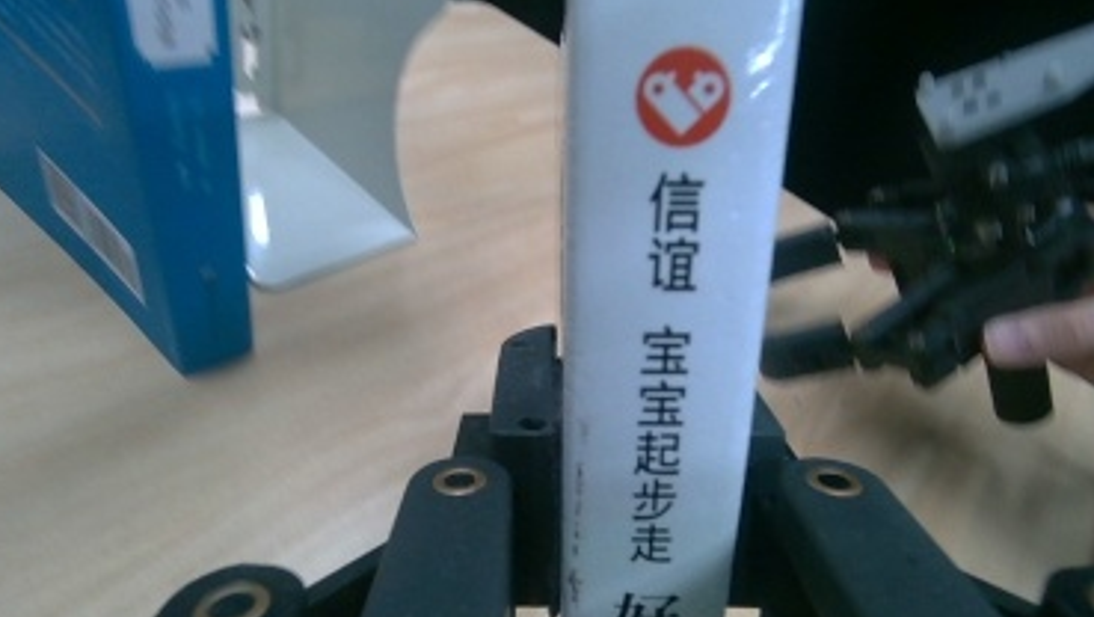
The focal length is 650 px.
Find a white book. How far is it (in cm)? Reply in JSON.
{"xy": [680, 54], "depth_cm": 5.5}
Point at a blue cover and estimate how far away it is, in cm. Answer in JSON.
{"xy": [87, 69], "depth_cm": 17.3}
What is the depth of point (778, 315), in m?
0.371
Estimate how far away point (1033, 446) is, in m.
0.348
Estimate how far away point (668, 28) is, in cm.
5.4
